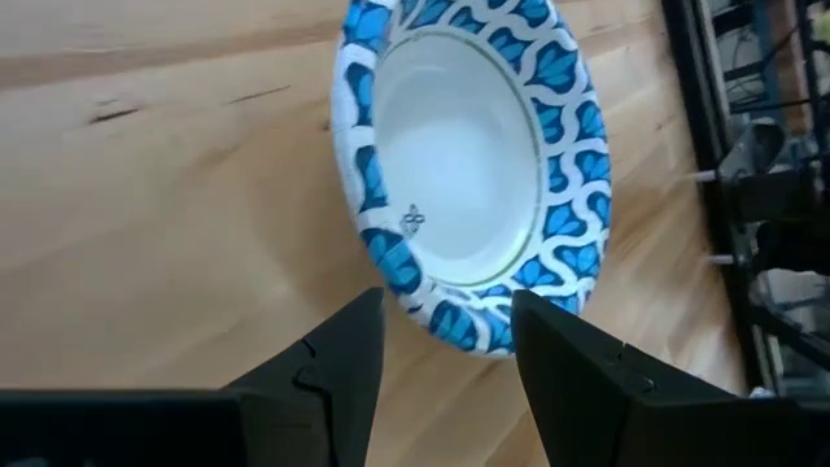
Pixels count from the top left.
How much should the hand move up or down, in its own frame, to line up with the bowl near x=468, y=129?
3.3 centimeters up
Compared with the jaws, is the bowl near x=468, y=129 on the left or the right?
right
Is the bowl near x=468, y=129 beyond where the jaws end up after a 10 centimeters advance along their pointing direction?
yes
